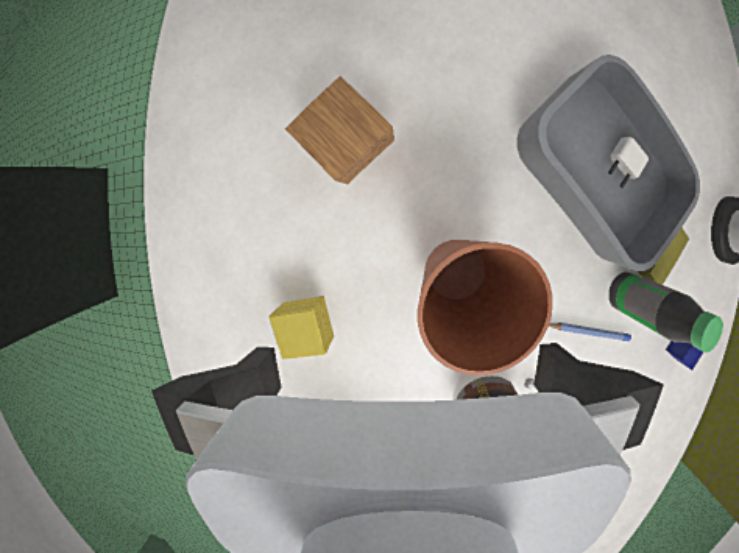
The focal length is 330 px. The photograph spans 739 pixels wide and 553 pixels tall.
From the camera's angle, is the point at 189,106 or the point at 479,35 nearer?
the point at 479,35

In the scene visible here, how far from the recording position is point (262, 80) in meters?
0.262

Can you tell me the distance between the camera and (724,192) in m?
0.227

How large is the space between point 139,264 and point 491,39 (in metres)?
1.331

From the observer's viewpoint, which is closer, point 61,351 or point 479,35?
point 479,35

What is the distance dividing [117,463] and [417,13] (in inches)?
99.63

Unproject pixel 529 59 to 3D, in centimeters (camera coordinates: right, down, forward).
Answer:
(14.5, -20.3, 23.3)

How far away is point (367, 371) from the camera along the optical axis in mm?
319

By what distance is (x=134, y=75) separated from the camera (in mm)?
904

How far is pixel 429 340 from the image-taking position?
18.7cm

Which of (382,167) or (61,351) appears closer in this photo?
(382,167)

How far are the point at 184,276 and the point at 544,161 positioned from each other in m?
0.360

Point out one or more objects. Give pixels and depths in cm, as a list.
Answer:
- bottle [664, 310]: 18.9 cm
- bin [590, 162]: 24.7 cm
- block [303, 327]: 26.8 cm
- cup [482, 306]: 25.8 cm
- plug [629, 159]: 22.2 cm
- pencil [590, 331]: 27.9 cm

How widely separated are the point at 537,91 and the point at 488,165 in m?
0.091

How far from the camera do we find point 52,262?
2.503 ft

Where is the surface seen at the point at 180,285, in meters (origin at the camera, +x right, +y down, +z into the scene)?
(-0.208, 0.012, 0.319)

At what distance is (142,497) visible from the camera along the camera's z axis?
1.505m

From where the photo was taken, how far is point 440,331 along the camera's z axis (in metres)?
0.218
